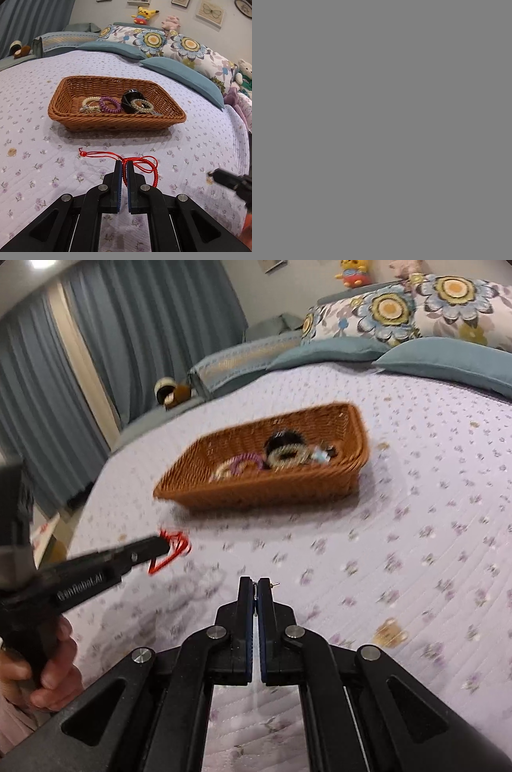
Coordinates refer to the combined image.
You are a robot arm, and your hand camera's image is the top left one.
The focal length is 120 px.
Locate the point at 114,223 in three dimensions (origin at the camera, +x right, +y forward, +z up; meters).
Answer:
(-0.015, 0.114, -0.122)

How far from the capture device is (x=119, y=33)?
90.5cm

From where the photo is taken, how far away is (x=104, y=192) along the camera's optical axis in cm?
7.1

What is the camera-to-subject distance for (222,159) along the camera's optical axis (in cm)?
24.8

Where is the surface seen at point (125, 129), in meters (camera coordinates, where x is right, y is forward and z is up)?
(-0.001, 0.255, -0.008)

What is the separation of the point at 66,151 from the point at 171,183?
188mm

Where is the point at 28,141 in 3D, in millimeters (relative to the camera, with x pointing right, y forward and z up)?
(-182, 167, -26)

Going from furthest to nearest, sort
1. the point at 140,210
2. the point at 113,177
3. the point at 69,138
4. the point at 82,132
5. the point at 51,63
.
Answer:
the point at 51,63 → the point at 82,132 → the point at 69,138 → the point at 113,177 → the point at 140,210

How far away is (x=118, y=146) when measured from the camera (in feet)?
0.731

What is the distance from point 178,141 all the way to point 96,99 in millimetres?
226

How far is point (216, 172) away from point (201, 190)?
90 millimetres

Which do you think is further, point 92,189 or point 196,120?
point 196,120

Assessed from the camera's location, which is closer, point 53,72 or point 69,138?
point 69,138

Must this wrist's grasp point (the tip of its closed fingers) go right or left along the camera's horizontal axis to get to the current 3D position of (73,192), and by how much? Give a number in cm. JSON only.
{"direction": "left", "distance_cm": 7.1}

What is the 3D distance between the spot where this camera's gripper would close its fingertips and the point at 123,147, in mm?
97

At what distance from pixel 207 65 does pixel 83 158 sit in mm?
985

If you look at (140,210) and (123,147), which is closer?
(140,210)

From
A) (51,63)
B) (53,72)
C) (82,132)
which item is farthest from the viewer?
(51,63)

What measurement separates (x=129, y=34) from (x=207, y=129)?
40.63 inches

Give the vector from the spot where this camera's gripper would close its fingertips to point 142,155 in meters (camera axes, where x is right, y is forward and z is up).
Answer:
(0.032, 0.091, -0.013)

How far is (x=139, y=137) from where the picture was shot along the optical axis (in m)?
0.257

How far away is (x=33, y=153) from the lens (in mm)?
153

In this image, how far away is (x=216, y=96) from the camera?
574 mm

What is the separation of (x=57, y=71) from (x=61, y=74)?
61 millimetres

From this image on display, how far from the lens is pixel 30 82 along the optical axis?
0.341 m

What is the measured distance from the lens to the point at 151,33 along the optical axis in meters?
0.819

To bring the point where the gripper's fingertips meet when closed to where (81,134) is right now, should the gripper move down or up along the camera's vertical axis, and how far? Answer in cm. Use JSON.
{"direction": "up", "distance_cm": 2.6}
